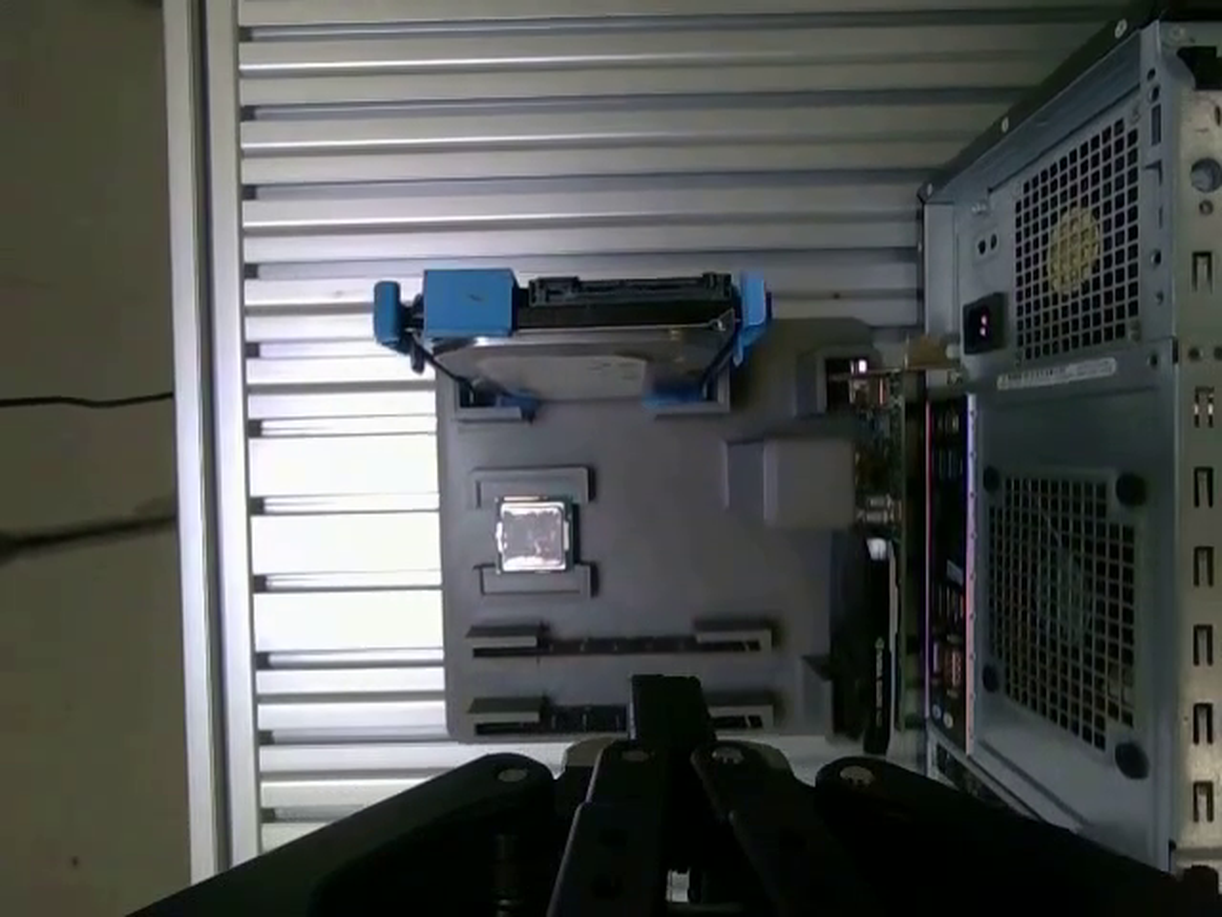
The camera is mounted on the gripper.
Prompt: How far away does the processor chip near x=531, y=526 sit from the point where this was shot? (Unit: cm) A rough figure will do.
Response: 36 centimetres

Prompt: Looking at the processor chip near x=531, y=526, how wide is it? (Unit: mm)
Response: 35 millimetres

